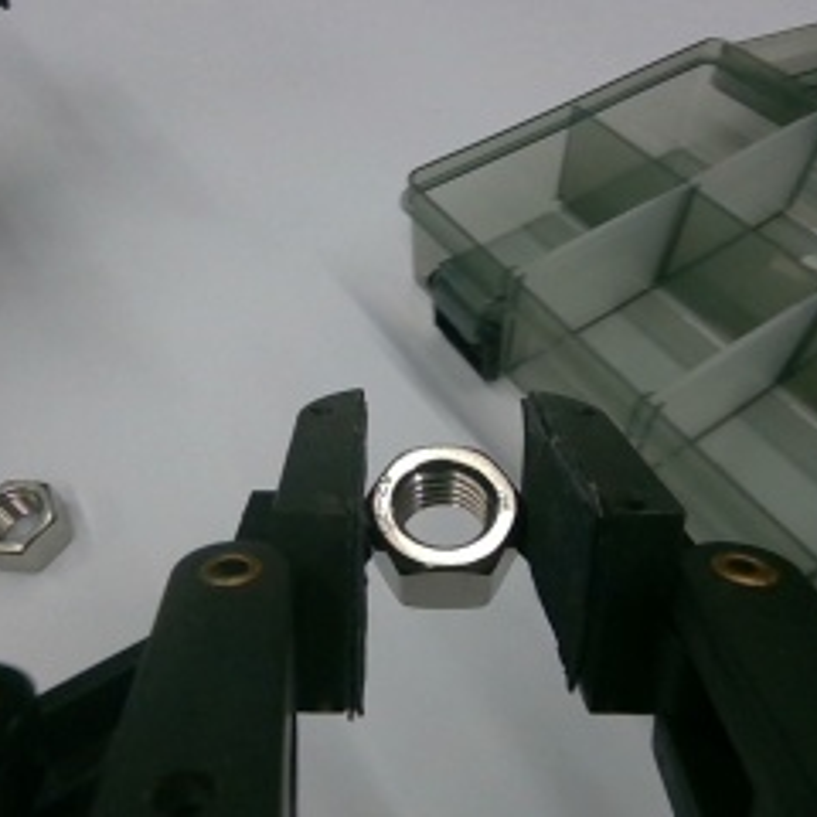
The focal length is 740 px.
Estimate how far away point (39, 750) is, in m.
0.059
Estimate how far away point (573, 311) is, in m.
0.219
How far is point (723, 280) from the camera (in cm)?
21.4
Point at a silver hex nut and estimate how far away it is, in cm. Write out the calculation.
Position in the image: (440, 474)
Endpoints: (444, 447), (444, 607)
Span in pixels = 607 - 447 = 160 px
Actual span ≈ 2.0 cm
Depth = focal length · actual span / span in pixels = 740 · 2.0 / 160 = 9.2 cm
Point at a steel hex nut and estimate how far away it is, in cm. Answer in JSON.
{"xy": [22, 529], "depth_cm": 18.8}
